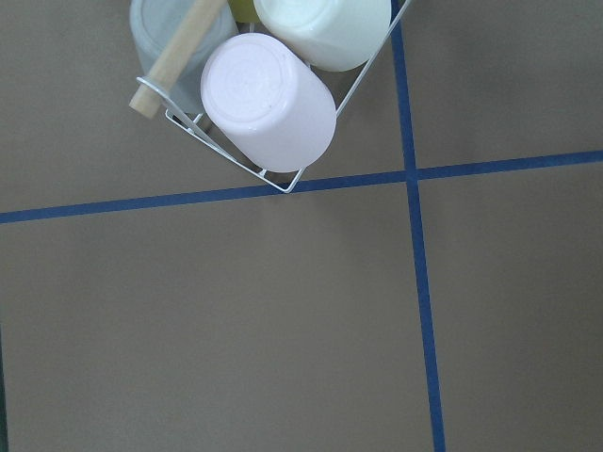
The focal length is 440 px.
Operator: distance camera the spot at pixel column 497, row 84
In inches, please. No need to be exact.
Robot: 15 inches
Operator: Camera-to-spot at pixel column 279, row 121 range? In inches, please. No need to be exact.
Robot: 9 inches
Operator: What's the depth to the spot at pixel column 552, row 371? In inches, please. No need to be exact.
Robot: 15 inches
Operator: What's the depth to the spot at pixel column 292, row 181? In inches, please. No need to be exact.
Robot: 15 inches
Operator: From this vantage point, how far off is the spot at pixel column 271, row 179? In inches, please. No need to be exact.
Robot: 16 inches
